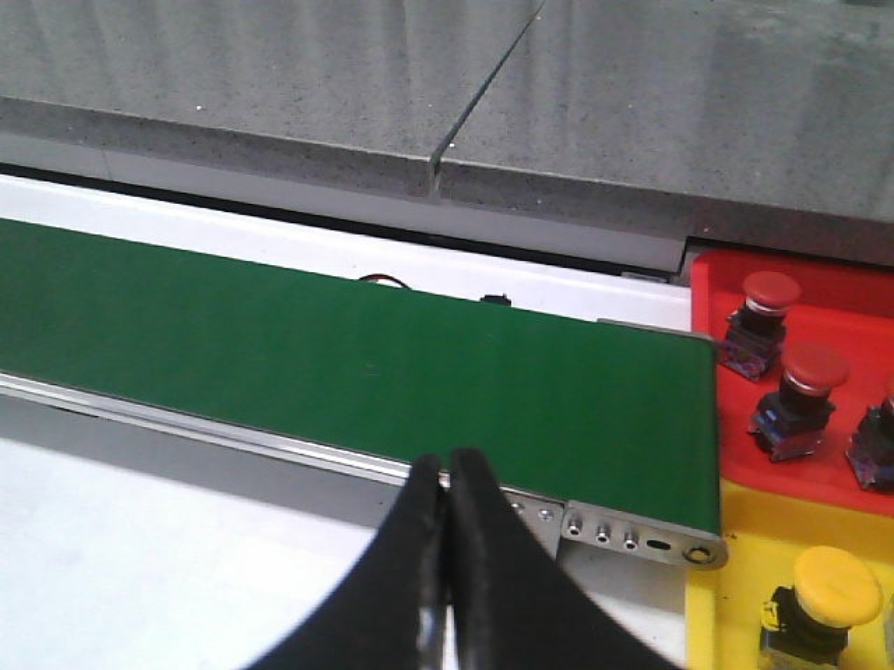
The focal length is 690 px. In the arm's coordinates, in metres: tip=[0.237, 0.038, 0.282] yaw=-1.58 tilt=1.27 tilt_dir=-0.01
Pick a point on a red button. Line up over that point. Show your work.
Red button: pixel (815, 366)
Where the gripper would land: below the picture
Error right in the picture ≈ 0.217 m
Error up in the picture ≈ 0.243 m
Picture right, in the arm's axes = (cos(yaw), sin(yaw)) = (cos(-1.58), sin(-1.58)) = (-0.009, -1.000)
Picture up, in the arm's axes = (-sin(yaw), cos(yaw)) = (1.000, -0.009)
Move = error right × picture right + error up × picture up = 0.217 × (-0.009, -1.000) + 0.243 × (1.000, -0.009) = (0.241, -0.219) m
New position = tip + move = (0.237, 0.038) + (0.241, -0.219) = (0.478, -0.181) m
Distance to move = √(0.241² + (-0.219)²) = 0.326 m
Lined up before the move (within 0.02 m)? 0.326 ≥ 0.02, so no
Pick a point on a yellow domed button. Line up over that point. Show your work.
Yellow domed button: pixel (836, 586)
Where the gripper would land: below the picture
Error right in the picture ≈ 0.167 m
Error up in the picture ≈ 0.101 m
Picture right, in the arm's axes = (cos(yaw), sin(yaw)) = (cos(-1.58), sin(-1.58)) = (-0.009, -1.000)
Picture up, in the arm's axes = (-sin(yaw), cos(yaw)) = (1.000, -0.009)
Move = error right × picture right + error up × picture up = 0.167 × (-0.009, -1.000) + 0.101 × (1.000, -0.009) = (0.099, -0.168) m
New position = tip + move = (0.237, 0.038) + (0.099, -0.168) = (0.336, -0.130) m
Distance to move = √(0.099² + (-0.168)²) = 0.195 m
Lined up before the move (within 0.02 m)? 0.195 ≥ 0.02, so no
